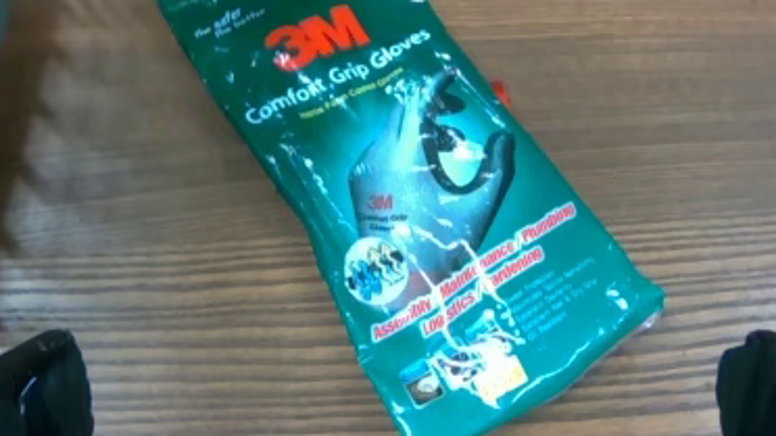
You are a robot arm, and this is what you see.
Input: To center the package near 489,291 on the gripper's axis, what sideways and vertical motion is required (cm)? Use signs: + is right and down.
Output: +3.5, +13.4
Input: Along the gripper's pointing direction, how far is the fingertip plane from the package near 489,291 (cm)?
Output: 17.8
